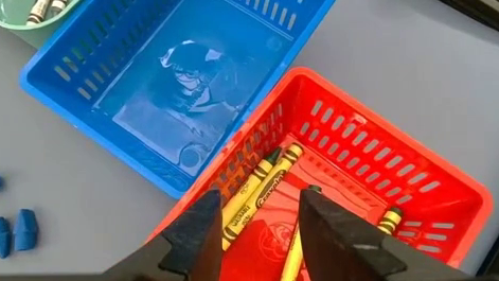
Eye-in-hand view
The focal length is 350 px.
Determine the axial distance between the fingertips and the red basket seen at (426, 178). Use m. 0.06 metres
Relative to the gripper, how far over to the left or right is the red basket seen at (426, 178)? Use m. right by 0.09 metres
